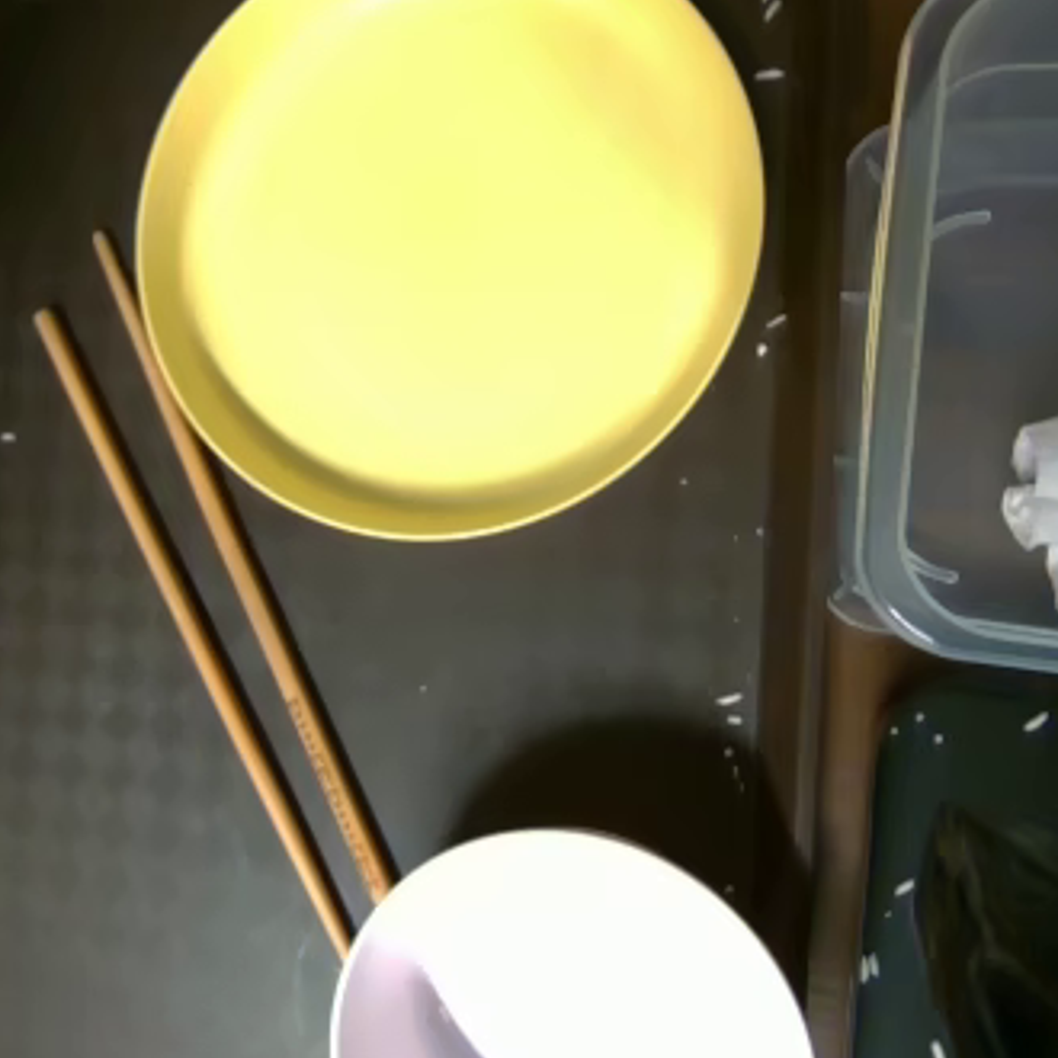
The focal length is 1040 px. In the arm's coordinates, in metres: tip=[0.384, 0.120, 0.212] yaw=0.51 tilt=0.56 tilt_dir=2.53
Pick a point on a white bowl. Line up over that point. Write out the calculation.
White bowl: pixel (553, 969)
Where the gripper would land: (587, 677)
Error right in the image ≈ -0.009 m
Error up in the image ≈ -0.084 m
Image right, in the arm's axes = (cos(yaw), sin(yaw)) = (cos(0.51), sin(0.51)) = (0.873, 0.488)
Image up, in the arm's axes = (-sin(yaw), cos(yaw)) = (-0.488, 0.873)
Move = error right × image right + error up × image up = -0.009 × (0.873, 0.488) + (-0.084) × (-0.488, 0.873) = (0.033, -0.078) m
Target = tip + move = (0.384, 0.120) + (0.033, -0.078) = (0.417, 0.042) m
Length of the move = √(0.033² + (-0.078)²) = 0.085 m
Lined up before the move (within 0.02 m)? 0.085 ≥ 0.02, so no
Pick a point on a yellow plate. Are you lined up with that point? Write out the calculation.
Yellow plate: pixel (453, 206)
Where the gripper would land: (587, 677)
Error right in the image ≈ -0.039 m
Error up in the image ≈ 0.142 m
Image right, in the arm's axes = (cos(yaw), sin(yaw)) = (cos(0.51), sin(0.51)) = (0.873, 0.488)
Image up, in the arm's axes = (-sin(yaw), cos(yaw)) = (-0.488, 0.873)
Move = error right × image right + error up × image up = -0.039 × (0.873, 0.488) + 0.142 × (-0.488, 0.873) = (-0.103, 0.105) m
Target = tip + move = (0.384, 0.120) + (-0.103, 0.105) = (0.281, 0.225) m
Length of the move = √((-0.103)² + 0.105²) = 0.147 m
Lined up (within 0.02 m)? 0.147 ≥ 0.02, so no
